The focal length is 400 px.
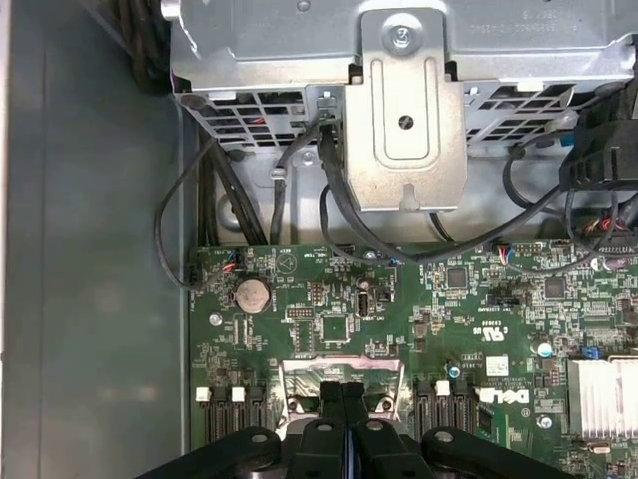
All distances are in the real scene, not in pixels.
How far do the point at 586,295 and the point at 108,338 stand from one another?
25.7 centimetres

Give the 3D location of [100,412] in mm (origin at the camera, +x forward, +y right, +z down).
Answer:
(150, -84, 67)

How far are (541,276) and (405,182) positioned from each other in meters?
0.133

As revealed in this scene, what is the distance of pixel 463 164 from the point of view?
160 millimetres

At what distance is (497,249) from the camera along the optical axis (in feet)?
0.732

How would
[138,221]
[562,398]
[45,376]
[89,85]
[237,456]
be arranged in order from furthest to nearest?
[562,398] → [138,221] → [89,85] → [45,376] → [237,456]

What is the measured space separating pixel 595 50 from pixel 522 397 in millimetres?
185

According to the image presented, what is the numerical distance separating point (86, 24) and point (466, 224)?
221 millimetres

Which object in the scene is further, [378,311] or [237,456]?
[378,311]

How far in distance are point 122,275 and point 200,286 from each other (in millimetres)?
59

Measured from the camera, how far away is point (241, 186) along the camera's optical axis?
25.1 centimetres

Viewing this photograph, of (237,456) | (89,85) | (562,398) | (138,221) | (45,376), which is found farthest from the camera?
(562,398)

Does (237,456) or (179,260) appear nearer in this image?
(237,456)

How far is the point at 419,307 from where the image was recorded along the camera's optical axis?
23.8cm

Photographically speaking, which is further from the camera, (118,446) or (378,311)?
(378,311)

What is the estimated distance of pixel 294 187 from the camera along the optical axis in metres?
0.259

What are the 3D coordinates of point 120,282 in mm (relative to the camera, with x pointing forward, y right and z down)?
(168, -85, 18)

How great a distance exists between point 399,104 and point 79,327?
14.8 centimetres

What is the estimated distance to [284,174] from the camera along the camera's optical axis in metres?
0.255

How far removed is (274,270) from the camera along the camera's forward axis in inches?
9.50

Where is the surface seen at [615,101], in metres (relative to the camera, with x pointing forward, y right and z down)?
(0.171, 0.128, -0.060)

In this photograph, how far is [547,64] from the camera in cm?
16.5

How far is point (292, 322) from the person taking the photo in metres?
0.239
